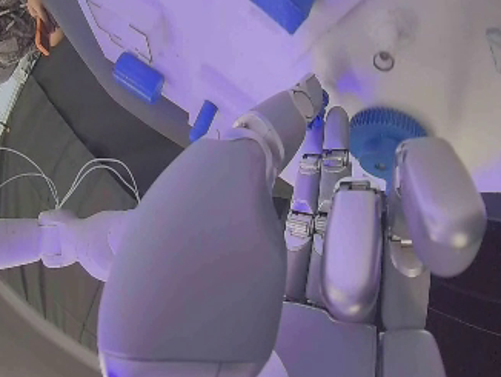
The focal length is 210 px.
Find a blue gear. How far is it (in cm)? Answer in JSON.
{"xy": [377, 133], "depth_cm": 11.9}
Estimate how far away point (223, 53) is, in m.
0.146
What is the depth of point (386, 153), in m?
0.123
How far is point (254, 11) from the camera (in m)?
0.099
